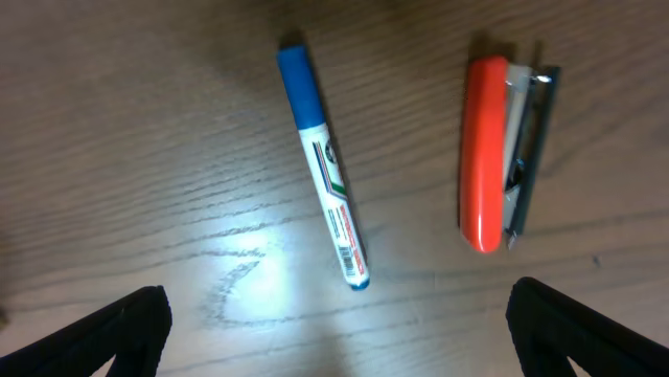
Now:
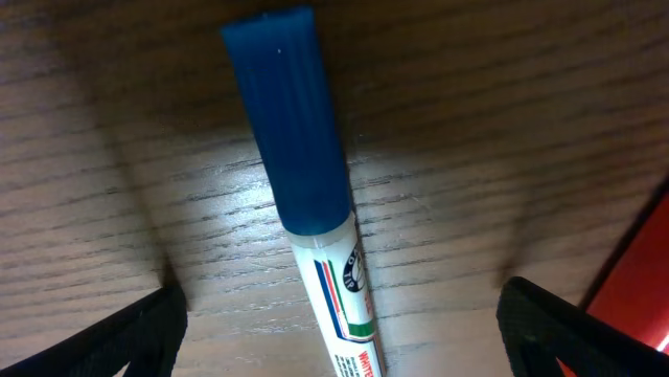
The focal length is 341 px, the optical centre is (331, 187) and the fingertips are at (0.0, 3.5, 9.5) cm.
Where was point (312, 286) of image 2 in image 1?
[312, 160]
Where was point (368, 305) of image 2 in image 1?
[340, 175]
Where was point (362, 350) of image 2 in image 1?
[341, 203]
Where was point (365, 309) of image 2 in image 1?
[340, 176]
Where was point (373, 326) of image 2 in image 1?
[345, 190]
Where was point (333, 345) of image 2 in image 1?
[326, 200]
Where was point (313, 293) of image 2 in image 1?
[313, 165]
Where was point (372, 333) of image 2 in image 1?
[346, 193]
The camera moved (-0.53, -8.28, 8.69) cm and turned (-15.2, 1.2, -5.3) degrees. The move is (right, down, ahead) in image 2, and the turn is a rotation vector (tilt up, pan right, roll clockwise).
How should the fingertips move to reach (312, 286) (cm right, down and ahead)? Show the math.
In image 1: (312, 160)
Lens distortion: small
With the camera's turn undone = (312, 160) rotated by (15.2, -1.2, 5.3) degrees = (311, 63)
Disparity in y = 63 − 286 = -223 px
Pixels from centre = 63 − 187 = -124 px
Depth = (focal length × move down − pixels from centre × move ahead) / disparity = (341 × (-8.28) − (-124) × 8.69) / (-223) = (-2823.48 − (-1077.56)) / (-223) = -1745.92 / (-223) = 7.8 cm
Right of the camera = (x − centre x) × depth / focal length = (312 − 331) × 7.8 / 341 = -0.4 cm
Down from the camera = (y − centre y) × depth / focal length = (286 − 187) × 7.8 / 341 = 2.3 cm
Offset = (right, down, depth) − fingertips = (-0.4, 2.3, 7.8) − (0.0, 3.5, 9.5) = (-0.4, -1.2, -1.7) cm
If I closed now, would that point be between the fingertips? maybe
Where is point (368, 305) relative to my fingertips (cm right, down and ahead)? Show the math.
In image 1: (340, 175)
Lens distortion: small
With the camera's turn undone = (340, 175) rotated by (15.2, -1.2, 5.3) degrees = (339, 82)
Disparity in y = 82 − 305 = -223 px
Pixels from centre = 82 − 187 = -105 px
Depth = (focal length × move down − pixels from centre × move ahead) / disparity = (341 × (-8.28) − (-105) × 8.69) / (-223) = (-2823.48 − (-912.45)) / (-223) = -1911.03 / (-223) = 8.6 cm
Right of the camera = (x − centre x) × depth / focal length = (368 − 331) × 8.6 / 341 = 0.9 cm
Down from the camera = (y − centre y) × depth / focal length = (305 − 187) × 8.6 / 341 = 3.0 cm
Offset = (right, down, depth) − fingertips = (0.9, 3.0, 8.6) − (0.0, 3.5, 9.5) = (0.9, -0.5, -0.9) cm
If I closed now, would that point be between the fingertips? yes
